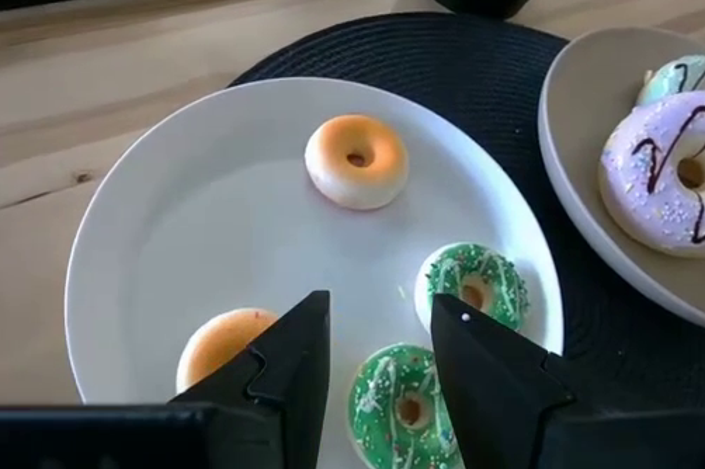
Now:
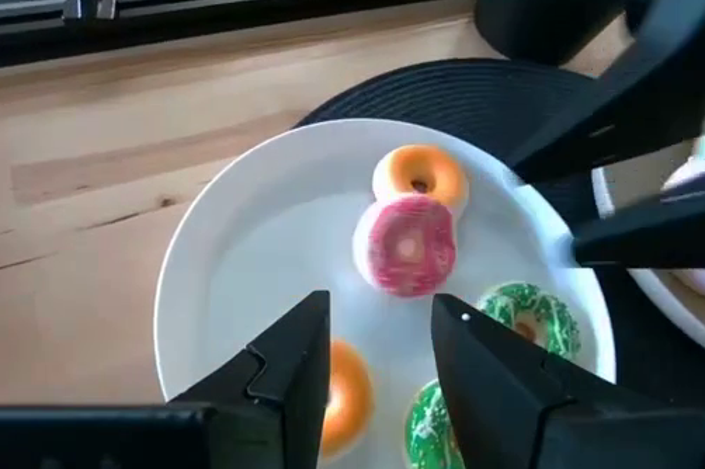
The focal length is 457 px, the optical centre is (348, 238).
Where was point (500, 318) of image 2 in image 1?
[446, 282]
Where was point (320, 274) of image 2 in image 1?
[256, 247]
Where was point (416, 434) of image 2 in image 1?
[359, 409]
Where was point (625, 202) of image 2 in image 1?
[573, 158]
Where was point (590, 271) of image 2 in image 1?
[537, 229]
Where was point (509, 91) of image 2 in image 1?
[454, 47]
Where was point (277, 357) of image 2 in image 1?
on the gripper
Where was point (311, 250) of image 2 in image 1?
[245, 222]
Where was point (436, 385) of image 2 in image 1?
[381, 358]
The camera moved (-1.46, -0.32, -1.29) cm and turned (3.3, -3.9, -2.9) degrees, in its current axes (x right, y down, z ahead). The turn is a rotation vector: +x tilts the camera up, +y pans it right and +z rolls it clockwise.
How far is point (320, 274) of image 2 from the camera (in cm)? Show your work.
Match in image 1: (256, 247)
Lens distortion: small
With the camera's turn undone = (256, 247) rotated by (-3.3, 3.9, 2.9) degrees = (287, 269)
Disparity in x = 287 - 320 = -33 px
Pixels from centre = 287 - 348 = -61 px
Depth = (focal length · move right - pixels from centre · move ahead) / disparity = (457 · (-1.46) - (-61) · (-1.29)) / (-33) = (-667.22 - 78.69) / (-33) = -745.91 / (-33) = 22.6 cm
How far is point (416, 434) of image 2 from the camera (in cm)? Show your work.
Match in image 1: (359, 409)
Lens distortion: small
With the camera's turn undone = (359, 409) rotated by (-3.3, 3.9, 2.9) degrees = (381, 441)
Disparity in x = 381 - 416 = -35 px
Pixels from centre = 381 - 348 = 33 px
Depth = (focal length · move right - pixels from centre · move ahead) / disparity = (457 · (-1.46) - 33 · (-1.29)) / (-35) = (-667.22 - (-42.57)) / (-35) = -624.65 / (-35) = 17.8 cm
